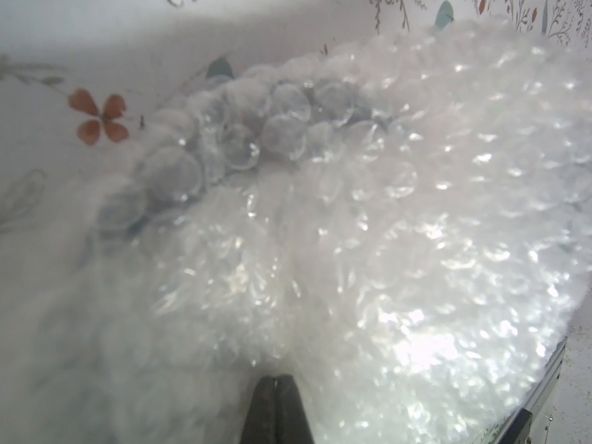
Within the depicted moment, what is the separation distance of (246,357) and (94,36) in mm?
86

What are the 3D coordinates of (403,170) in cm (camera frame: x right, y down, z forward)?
(3.0, -1.3, 8.1)

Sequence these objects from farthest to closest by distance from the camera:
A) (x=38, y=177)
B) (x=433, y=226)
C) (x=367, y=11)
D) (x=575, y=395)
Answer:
1. (x=575, y=395)
2. (x=367, y=11)
3. (x=433, y=226)
4. (x=38, y=177)

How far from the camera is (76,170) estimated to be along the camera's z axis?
2.50 inches

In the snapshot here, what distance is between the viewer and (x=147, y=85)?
0.069 meters

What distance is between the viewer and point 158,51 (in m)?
0.070

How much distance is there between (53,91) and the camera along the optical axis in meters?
0.059

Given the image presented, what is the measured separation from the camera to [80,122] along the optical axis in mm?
63

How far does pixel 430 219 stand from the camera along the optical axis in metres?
0.081

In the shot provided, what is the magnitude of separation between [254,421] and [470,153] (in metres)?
0.090

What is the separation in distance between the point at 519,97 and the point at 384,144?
0.039m

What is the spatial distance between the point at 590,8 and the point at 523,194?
1.237 feet

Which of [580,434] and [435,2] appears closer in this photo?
[435,2]

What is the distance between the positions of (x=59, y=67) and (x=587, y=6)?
1.459 feet

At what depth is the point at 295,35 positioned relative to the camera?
89 millimetres

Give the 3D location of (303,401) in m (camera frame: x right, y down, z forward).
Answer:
(0.003, 0.057, 0.096)

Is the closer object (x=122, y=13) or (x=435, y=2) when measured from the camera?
(x=122, y=13)

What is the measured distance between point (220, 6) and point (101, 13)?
0.029m

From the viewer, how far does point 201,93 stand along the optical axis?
0.076 metres

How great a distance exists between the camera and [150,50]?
6.9cm

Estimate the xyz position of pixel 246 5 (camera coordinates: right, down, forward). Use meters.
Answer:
(-0.014, -0.056, 0.080)

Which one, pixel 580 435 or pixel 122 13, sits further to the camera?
pixel 580 435

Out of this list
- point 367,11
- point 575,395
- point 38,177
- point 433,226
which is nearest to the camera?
point 38,177
